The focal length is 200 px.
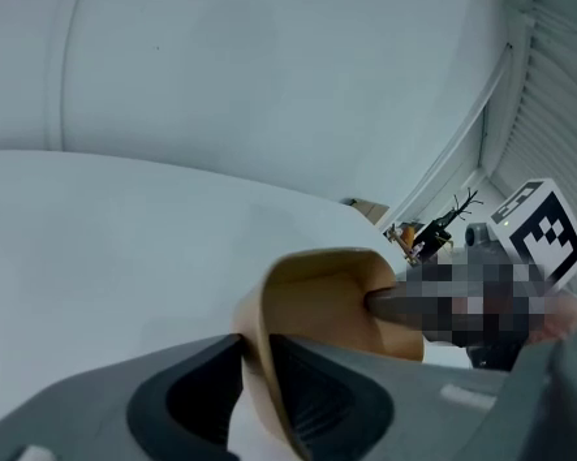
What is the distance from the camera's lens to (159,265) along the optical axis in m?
0.18

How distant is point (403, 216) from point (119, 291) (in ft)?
9.22

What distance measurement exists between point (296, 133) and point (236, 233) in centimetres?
39.0

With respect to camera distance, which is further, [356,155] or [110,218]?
[356,155]

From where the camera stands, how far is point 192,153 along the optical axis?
1.357ft

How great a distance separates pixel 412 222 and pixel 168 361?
11.206ft

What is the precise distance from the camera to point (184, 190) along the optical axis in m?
0.30

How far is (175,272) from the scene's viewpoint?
0.19 meters

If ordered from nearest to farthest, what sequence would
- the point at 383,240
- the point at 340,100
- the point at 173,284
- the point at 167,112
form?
the point at 173,284 → the point at 167,112 → the point at 340,100 → the point at 383,240

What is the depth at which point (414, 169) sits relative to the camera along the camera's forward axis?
119.3cm

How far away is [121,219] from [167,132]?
256 mm

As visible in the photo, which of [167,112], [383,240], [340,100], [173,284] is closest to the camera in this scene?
[173,284]

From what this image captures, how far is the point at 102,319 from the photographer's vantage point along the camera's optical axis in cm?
11.2

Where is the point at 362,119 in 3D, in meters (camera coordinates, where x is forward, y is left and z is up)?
(0.631, -0.266, 0.383)

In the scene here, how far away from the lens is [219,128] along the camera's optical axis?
41.1 centimetres

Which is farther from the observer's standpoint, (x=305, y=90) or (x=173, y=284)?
(x=305, y=90)

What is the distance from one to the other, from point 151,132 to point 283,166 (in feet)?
1.25

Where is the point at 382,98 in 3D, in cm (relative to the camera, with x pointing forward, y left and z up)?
(60.0, -33.8, 45.5)

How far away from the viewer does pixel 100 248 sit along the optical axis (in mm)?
154

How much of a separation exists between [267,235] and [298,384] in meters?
0.27

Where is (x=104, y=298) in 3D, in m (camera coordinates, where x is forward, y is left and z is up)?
(0.125, 0.166, -0.063)

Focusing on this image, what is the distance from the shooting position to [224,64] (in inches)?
12.48

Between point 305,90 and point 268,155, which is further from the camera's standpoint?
point 268,155
